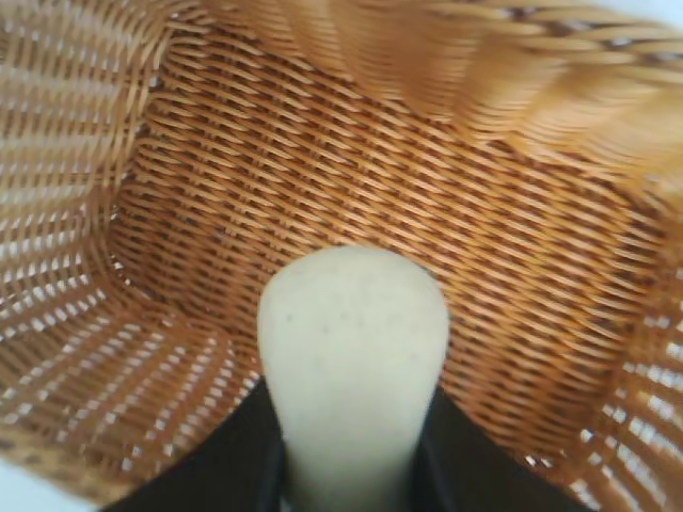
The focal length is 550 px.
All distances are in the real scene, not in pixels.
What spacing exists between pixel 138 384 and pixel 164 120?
108 mm

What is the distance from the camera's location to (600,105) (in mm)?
162

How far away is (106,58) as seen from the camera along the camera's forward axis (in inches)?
8.25

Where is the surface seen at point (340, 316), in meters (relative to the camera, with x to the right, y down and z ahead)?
(-0.001, 0.011, 0.081)

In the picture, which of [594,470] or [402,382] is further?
[594,470]

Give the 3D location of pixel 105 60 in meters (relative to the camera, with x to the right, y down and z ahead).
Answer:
(-0.091, -0.070, 0.210)

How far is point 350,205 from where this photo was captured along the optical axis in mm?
227

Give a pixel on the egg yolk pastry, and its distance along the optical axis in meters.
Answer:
(352,362), 0.081 meters

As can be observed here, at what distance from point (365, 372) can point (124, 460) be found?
0.443ft

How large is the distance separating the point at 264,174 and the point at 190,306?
0.068 meters

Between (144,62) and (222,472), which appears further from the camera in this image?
(144,62)

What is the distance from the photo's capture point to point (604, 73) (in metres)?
0.143

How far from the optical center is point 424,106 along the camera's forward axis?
0.211 meters

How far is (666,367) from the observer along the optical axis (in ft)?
0.667

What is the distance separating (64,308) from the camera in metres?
0.227

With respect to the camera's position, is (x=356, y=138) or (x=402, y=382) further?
(x=356, y=138)

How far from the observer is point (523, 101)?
18.0 centimetres

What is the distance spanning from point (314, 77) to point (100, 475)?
16.2 centimetres
